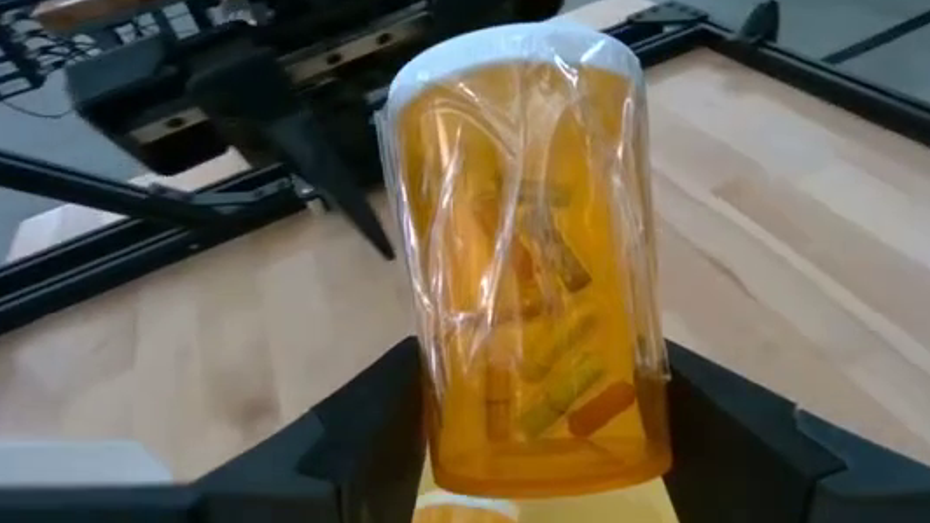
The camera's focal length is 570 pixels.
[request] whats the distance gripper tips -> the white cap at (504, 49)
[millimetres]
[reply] 57 mm.
